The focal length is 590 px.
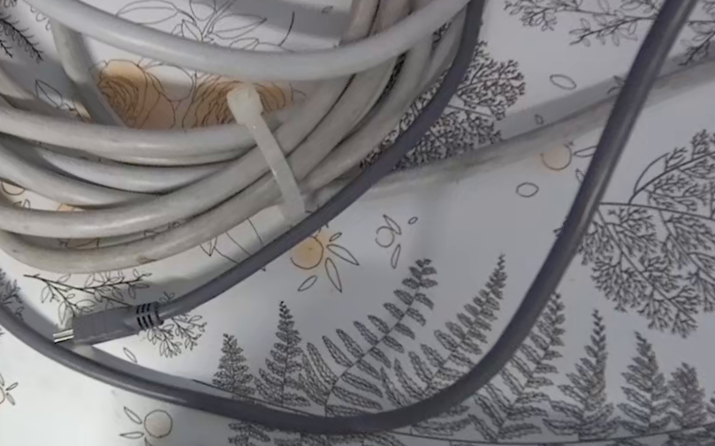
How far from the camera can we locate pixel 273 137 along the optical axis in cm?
16.7

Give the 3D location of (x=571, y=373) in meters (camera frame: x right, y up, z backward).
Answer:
(0.061, -0.043, -0.192)

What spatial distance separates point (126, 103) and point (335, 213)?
0.079m

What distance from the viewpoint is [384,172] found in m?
0.188

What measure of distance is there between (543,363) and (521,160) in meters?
0.059

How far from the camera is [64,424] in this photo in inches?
6.56

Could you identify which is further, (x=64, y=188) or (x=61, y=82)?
(x=61, y=82)

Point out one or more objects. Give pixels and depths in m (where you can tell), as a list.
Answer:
- coiled white cord (154, 24)
- small grey connector (109, 325): 0.175 m

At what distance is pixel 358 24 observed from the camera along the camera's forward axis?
0.597 feet

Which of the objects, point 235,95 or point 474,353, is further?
point 474,353

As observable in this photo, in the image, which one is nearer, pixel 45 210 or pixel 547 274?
pixel 45 210

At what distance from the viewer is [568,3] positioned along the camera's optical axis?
221 millimetres

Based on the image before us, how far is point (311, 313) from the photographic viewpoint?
0.609 feet

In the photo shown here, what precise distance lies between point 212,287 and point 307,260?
31 millimetres

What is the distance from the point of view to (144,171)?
168mm

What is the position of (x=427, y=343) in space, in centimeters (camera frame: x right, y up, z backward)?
(2.0, -3.5, -18.8)

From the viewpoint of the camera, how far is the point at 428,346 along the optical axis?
0.188 meters
